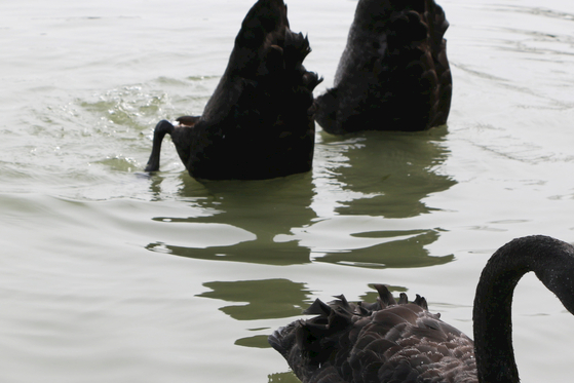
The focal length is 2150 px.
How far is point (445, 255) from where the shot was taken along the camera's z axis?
11.3 meters

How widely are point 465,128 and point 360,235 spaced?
4034mm

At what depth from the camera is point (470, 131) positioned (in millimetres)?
15700

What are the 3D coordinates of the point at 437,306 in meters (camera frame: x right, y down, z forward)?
(0.72, 0.55, 10.17)

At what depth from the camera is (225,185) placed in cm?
1376

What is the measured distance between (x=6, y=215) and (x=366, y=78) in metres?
4.05

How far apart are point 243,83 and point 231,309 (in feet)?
10.7

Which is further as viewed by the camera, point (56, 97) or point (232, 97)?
point (56, 97)

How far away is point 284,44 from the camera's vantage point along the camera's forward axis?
13.0 meters

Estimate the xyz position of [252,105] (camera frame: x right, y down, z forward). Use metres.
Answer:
(-0.21, -0.53, 13.22)

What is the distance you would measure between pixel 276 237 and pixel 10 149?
115 inches

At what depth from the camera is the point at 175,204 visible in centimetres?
1290

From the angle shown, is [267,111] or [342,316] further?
[267,111]

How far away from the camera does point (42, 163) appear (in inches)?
543

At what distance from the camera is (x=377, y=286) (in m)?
8.86

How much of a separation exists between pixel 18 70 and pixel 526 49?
4785 mm

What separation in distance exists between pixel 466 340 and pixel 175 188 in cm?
517

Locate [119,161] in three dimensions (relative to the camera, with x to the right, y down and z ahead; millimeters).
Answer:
(-1110, -197, 14246)

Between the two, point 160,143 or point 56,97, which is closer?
point 160,143

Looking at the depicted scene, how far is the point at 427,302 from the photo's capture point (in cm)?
1012

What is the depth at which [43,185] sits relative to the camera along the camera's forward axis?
13.1 m

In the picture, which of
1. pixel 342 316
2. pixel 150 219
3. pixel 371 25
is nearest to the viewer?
pixel 342 316

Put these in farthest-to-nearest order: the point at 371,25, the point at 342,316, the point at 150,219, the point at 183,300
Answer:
1. the point at 371,25
2. the point at 150,219
3. the point at 183,300
4. the point at 342,316
